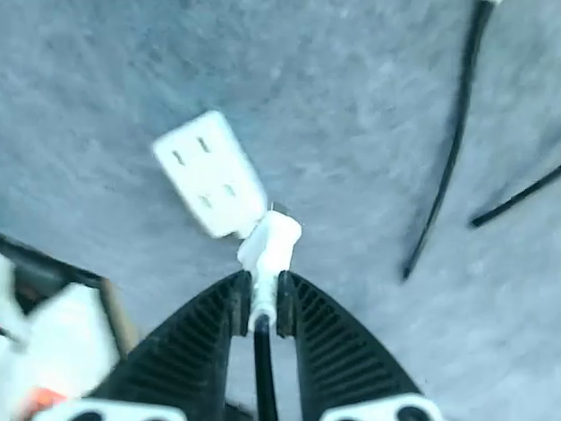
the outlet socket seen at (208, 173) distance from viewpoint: 0.168 meters
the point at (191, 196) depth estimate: 0.172 meters
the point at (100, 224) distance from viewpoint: 0.200 meters
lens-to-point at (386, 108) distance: 0.172 meters
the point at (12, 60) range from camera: 0.174 meters
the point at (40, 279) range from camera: 0.203 meters
